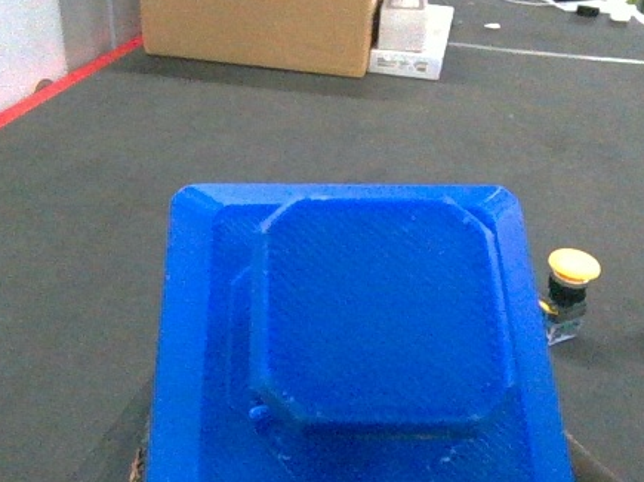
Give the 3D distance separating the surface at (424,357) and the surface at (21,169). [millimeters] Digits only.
809
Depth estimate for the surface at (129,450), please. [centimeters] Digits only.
6.8
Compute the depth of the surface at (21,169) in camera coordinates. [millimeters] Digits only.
756
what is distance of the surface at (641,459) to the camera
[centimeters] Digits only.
43.4
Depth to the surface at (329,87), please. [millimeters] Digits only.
1114
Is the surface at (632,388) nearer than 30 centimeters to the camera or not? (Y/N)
N.
